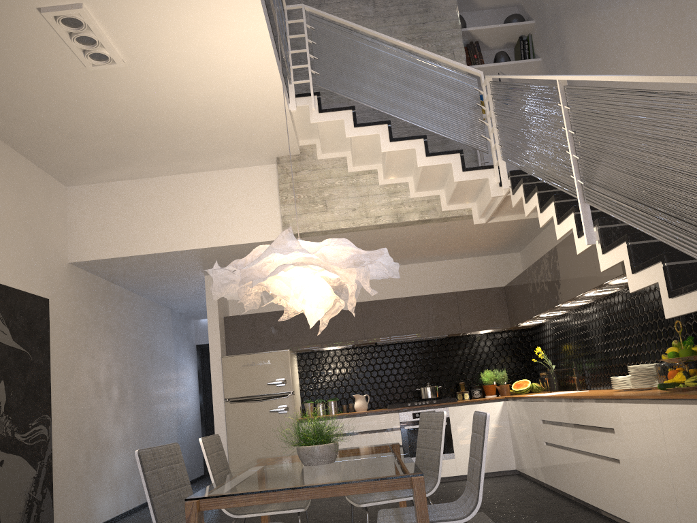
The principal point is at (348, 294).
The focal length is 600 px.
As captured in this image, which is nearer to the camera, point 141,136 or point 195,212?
point 141,136

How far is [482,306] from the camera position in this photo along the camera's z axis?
7542 mm

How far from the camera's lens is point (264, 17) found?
12.9 ft

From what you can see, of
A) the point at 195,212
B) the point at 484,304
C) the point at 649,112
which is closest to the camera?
the point at 649,112

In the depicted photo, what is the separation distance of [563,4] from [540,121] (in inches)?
101

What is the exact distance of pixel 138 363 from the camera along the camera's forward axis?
7.84 metres

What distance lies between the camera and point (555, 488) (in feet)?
18.6

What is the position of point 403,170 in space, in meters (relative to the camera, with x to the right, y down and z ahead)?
(0.54, -1.20, 5.85)

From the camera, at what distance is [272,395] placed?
7137 mm

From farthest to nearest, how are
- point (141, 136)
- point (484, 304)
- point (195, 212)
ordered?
point (484, 304) > point (195, 212) > point (141, 136)

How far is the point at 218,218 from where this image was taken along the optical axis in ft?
20.4

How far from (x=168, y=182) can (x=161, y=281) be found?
1.60m

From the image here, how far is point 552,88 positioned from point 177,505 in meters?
3.16

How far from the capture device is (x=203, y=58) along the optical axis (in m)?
4.31

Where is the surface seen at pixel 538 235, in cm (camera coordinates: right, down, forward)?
(225, -71, 717)

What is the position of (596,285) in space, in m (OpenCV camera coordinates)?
(1.95, -0.07, 4.73)

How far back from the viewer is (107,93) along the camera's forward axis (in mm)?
4632

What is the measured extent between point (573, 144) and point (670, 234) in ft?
3.63

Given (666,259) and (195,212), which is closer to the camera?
(666,259)

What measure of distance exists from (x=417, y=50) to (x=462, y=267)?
335 cm

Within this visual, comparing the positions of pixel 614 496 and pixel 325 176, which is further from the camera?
pixel 325 176

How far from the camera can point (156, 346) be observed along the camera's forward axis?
863cm

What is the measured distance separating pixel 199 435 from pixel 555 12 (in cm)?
822
